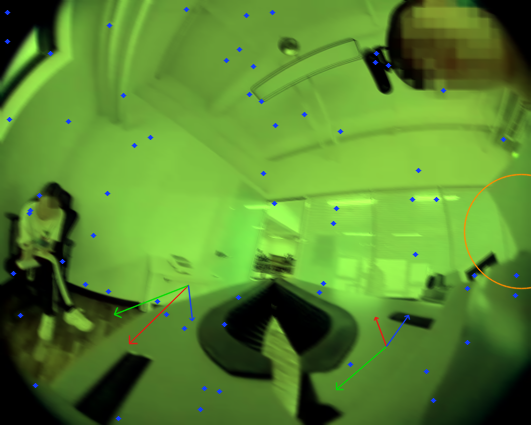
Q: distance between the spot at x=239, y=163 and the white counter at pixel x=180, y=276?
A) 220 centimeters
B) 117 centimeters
A
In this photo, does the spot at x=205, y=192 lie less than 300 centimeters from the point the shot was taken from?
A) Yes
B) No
A
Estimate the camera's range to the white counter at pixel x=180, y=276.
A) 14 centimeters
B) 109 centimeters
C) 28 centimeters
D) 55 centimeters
B
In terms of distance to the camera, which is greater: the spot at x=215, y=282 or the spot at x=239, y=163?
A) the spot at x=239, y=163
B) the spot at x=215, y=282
A
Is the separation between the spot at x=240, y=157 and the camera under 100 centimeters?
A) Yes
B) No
B
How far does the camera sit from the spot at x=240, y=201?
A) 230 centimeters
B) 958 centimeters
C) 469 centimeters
A
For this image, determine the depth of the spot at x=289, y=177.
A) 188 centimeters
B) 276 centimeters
B
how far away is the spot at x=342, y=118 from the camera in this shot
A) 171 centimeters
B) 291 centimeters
A
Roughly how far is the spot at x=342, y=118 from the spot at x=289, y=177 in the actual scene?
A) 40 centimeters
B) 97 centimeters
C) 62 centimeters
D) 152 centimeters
D
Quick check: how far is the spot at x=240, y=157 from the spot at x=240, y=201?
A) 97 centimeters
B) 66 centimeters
A
